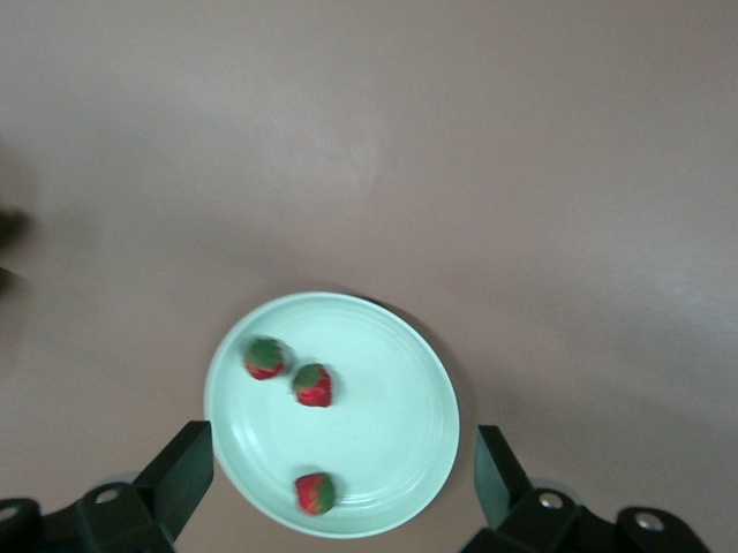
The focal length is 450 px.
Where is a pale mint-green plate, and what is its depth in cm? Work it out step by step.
Location: (385, 440)
Endpoints: (205, 415), (458, 415)
Apparent span = 458 - 205 = 253 px
Real span ≈ 20.8 cm
Depth = focal length * real span / apparent span = 450 * 20.8 / 253 = 37.0 cm
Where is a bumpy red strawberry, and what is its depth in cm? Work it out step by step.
Location: (265, 356)
Endpoints: (259, 339), (269, 377)
Apparent span = sqrt((269 - 259)^2 + (377 - 339)^2) = 39 px
Real span ≈ 3.2 cm
Depth = focal length * real span / apparent span = 450 * 3.2 / 39 = 36.9 cm
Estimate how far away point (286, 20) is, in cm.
33.8
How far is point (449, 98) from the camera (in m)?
0.327
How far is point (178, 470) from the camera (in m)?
0.124
